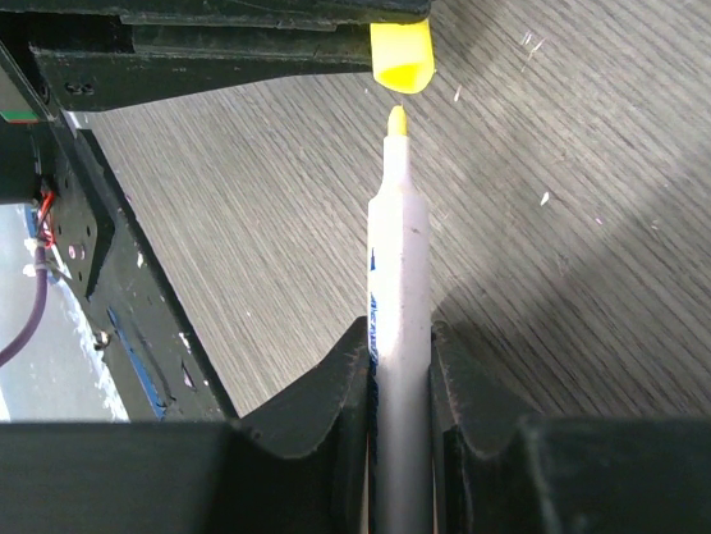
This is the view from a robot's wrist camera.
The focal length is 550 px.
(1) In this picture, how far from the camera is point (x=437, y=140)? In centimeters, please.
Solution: approx. 14.1 cm
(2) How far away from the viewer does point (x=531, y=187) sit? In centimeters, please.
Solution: approx. 12.2 cm
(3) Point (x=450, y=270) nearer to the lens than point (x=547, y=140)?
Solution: no
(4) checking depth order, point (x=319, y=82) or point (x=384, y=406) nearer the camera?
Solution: point (x=384, y=406)
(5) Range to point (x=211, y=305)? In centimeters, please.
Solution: approx. 25.1 cm
